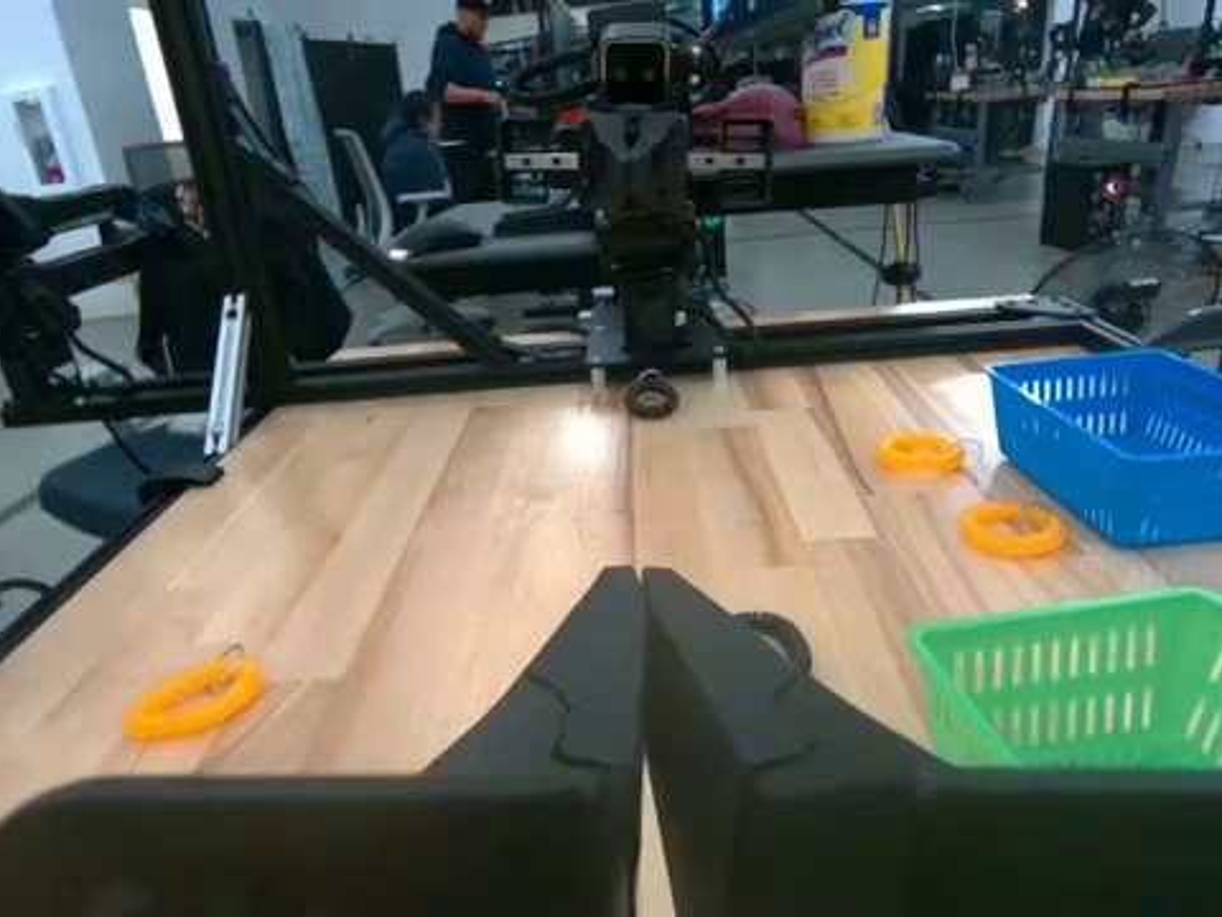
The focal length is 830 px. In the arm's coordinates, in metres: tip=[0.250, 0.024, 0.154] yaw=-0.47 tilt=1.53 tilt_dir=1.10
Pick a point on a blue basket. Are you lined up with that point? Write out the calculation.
Blue basket: pixel (1190, 482)
Going straight down, the gripper lands: below the image
Gap right in the image: about 0.282 m
Gap up in the image: about 0.264 m
Image right, in the arm's axes = (cos(yaw), sin(yaw)) = (cos(-0.47), sin(-0.47)) = (0.892, -0.453)
Image up, in the arm's axes = (-sin(yaw), cos(yaw)) = (0.453, 0.892)
Move = gap right * image right + gap up * image up = 0.282 * (0.892, -0.453) + 0.264 * (0.453, 0.892) = (0.371, 0.108) m
Target = tip + move = (0.250, 0.024) + (0.371, 0.108) = (0.621, 0.132) m
Length of the move = sqrt(0.371^2 + 0.108^2) = 0.386 m
Lined up (within 0.02 m)? 0.386 >= 0.02, so no
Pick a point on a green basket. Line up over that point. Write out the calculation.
Green basket: pixel (1149, 678)
Going straight down, the gripper lands: below the image
Gap right in the image: about 0.190 m
Gap up in the image: about 0.148 m
Image right, in the arm's axes = (cos(yaw), sin(yaw)) = (cos(-0.47), sin(-0.47)) = (0.892, -0.453)
Image up, in the arm's axes = (-sin(yaw), cos(yaw)) = (0.453, 0.892)
Move = gap right * image right + gap up * image up = 0.190 * (0.892, -0.453) + 0.148 * (0.453, 0.892) = (0.237, 0.046) m
Target = tip + move = (0.250, 0.024) + (0.237, 0.046) = (0.487, 0.070) m
Length of the move = sqrt(0.237^2 + 0.046^2) = 0.241 m
Lined up already (within 0.02 m)? 0.241 >= 0.02, so no
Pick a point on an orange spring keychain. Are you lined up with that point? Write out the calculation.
Orange spring keychain: pixel (166, 717)
Going straight down, the gripper lands: below the image
Gap right in the image: about -0.206 m
Gap up in the image: about 0.205 m
Image right, in the arm's axes = (cos(yaw), sin(yaw)) = (cos(-0.47), sin(-0.47)) = (0.892, -0.453)
Image up, in the arm's axes = (-sin(yaw), cos(yaw)) = (0.453, 0.892)
Move = gap right * image right + gap up * image up = -0.206 * (0.892, -0.453) + 0.205 * (0.453, 0.892) = (-0.091, 0.276) m
Target = tip + move = (0.250, 0.024) + (-0.091, 0.276) = (0.159, 0.300) m
Length of the move = sqrt((-0.091)^2 + 0.276^2) = 0.291 m
Lined up (within 0.02 m)? 0.291 >= 0.02, so no
